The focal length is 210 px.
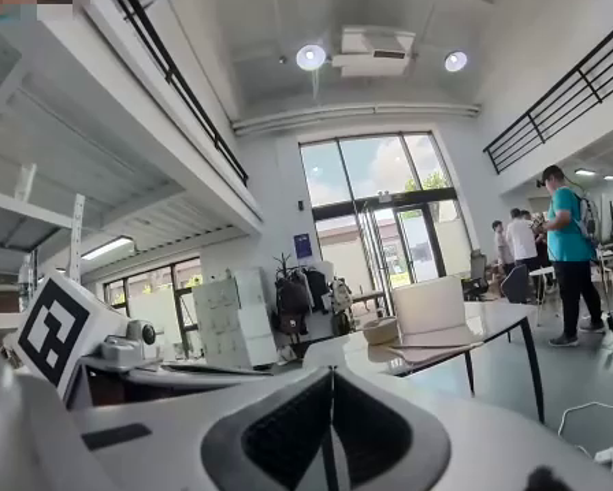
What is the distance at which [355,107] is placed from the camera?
4.10 metres

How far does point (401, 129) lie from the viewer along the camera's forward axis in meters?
4.62

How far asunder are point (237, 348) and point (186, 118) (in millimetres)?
3316

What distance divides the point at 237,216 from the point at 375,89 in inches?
184.48

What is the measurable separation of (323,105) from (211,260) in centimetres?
403.7

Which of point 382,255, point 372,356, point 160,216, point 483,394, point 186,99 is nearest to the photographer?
point 372,356

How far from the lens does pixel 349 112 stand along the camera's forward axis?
4.24 meters

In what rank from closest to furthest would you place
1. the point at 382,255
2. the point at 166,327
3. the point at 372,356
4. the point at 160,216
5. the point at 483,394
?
the point at 372,356 < the point at 483,394 < the point at 160,216 < the point at 382,255 < the point at 166,327

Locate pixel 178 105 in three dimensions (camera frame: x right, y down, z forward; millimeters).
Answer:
(-1094, -1180, 1473)

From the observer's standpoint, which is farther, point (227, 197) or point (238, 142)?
point (238, 142)

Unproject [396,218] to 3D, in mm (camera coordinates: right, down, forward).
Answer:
(1954, -631, 4271)

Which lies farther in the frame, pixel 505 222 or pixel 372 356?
pixel 505 222

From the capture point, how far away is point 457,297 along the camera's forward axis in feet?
2.60

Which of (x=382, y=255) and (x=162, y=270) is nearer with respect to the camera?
(x=382, y=255)

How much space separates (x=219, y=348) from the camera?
3297 mm

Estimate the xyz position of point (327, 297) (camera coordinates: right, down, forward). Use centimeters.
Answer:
(36.1, 90.4, 349.2)

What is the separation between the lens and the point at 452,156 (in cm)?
414.8

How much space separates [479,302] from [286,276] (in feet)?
8.60

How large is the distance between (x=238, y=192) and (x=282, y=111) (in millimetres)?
2848

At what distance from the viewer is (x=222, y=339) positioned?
332.1 cm

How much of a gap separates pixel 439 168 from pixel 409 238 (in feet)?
7.17

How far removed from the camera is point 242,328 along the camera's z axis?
325.2 cm

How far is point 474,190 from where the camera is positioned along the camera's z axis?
153.59 inches
